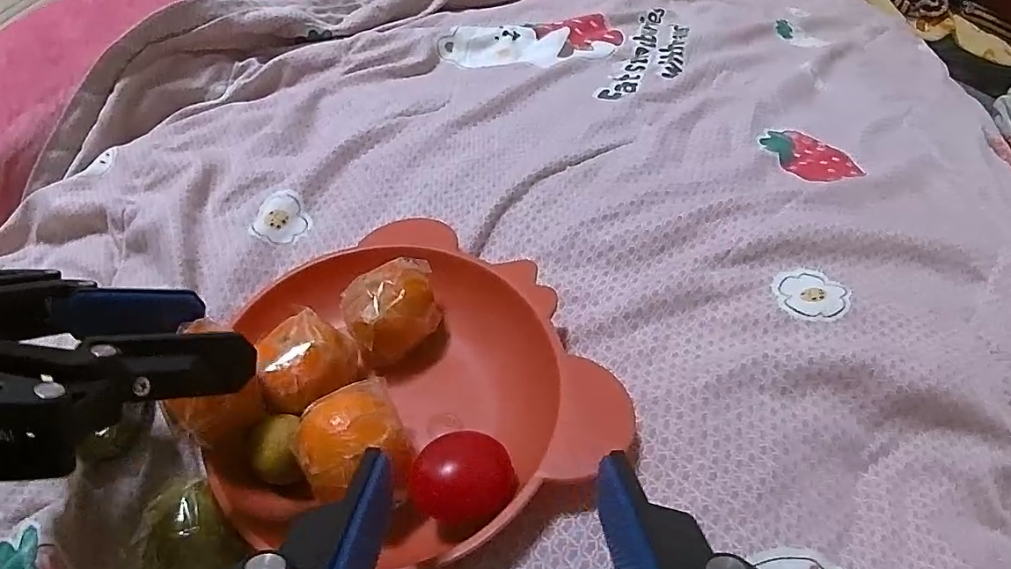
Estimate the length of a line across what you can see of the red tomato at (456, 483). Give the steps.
True size ≈ 3.3 cm
Endpoints: (420, 516), (502, 444)
Size in the image = sqrt((502 - 420)^2 + (516 - 444)^2) = 109 px
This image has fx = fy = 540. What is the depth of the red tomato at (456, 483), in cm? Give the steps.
Depth = focal length * true size / size in the image = 540 * 3.3 / 109 = 16.3 cm
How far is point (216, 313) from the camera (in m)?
0.237
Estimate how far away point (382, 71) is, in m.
0.387
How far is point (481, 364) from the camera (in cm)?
20.5
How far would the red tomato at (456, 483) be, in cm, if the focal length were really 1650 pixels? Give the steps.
Depth = focal length * true size / size in the image = 1650 * 3.3 / 109 = 50.0 cm
